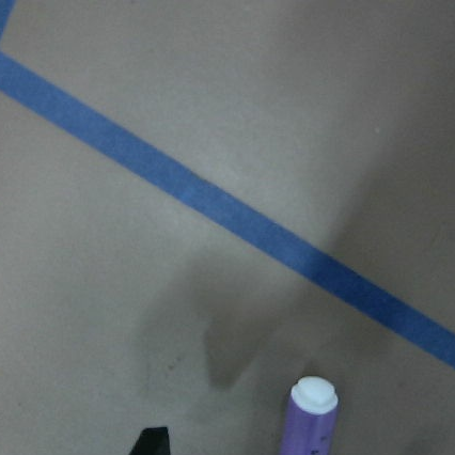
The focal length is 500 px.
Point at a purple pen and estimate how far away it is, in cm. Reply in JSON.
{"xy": [313, 401], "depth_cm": 15.6}
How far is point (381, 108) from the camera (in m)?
0.139
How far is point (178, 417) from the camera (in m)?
0.172
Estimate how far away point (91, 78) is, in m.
0.141
